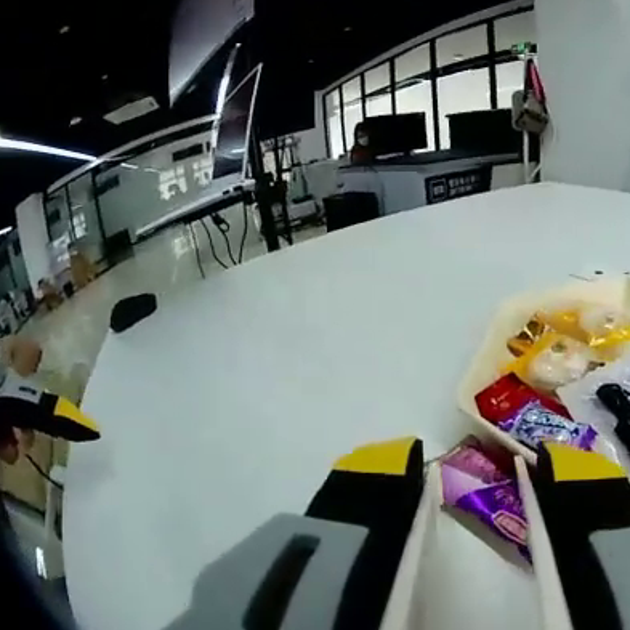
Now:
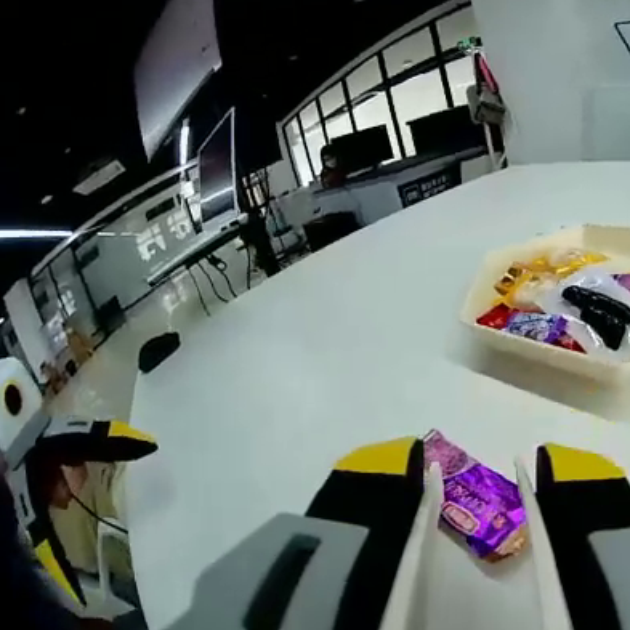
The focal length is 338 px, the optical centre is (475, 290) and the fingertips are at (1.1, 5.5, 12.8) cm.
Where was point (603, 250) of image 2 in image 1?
out of view
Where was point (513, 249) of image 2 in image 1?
[538, 297]
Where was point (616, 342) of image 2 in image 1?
out of view
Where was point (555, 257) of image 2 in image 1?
[589, 319]
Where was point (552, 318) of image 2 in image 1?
[577, 427]
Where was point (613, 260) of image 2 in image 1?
out of view
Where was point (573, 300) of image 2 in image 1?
[609, 404]
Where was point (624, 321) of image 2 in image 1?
out of view
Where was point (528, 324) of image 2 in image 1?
[543, 429]
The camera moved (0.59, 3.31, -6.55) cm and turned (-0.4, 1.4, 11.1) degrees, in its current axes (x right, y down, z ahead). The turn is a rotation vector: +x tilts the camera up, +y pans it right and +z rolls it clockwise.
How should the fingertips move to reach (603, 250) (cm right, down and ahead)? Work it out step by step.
In image 1: out of view, so can't triangulate
Depth ~ 32.4 cm
Right of the camera ~ 13.0 cm
Down from the camera ~ -4.0 cm
From the fingertips = (right, down, depth) - fingertips = (13.0, -4.0, 32.4) - (1.1, 5.5, 12.8) = (11.9, -9.5, 19.6) cm
Between the fingers? no
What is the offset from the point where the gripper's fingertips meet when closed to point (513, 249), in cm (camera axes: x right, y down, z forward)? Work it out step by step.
In image 1: (538, 297)
Lens distortion: small
With the camera's turn undone = (538, 297) rotated by (0.4, -1.4, -11.1) degrees = (529, 283)
Shift in y = 283 - 249 = 34 px
Pixels from centre = 283 - 290 = -7 px
Depth = (focal length * move down - pixels from centre * move ahead) / shift = (338 * 3.31 - (-7) * (-6.55)) / 34 = (1118.78 - 45.85) / 34 = 1072.93 / 34 = 31.6 cm
Right of the camera = (x - centre x) * depth / focal length = (513 - 475) * 31.6 / 338 = 3.6 cm
Down from the camera = (y - centre y) * depth / focal length = (249 - 290) * 31.6 / 338 = -3.8 cm
From the fingertips = (right, down, depth) - fingertips = (3.6, -3.8, 31.6) - (1.1, 5.5, 12.8) = (2.5, -9.3, 18.8) cm
Between the fingers? no
